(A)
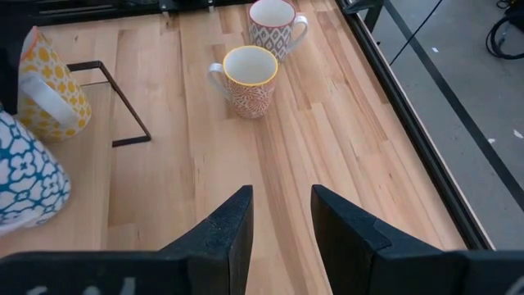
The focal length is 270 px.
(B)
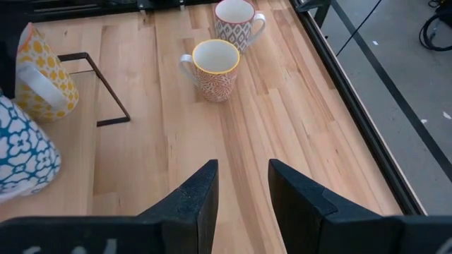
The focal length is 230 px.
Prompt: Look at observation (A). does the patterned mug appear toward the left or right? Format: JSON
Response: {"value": "left"}

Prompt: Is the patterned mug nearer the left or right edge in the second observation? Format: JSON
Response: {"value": "left"}

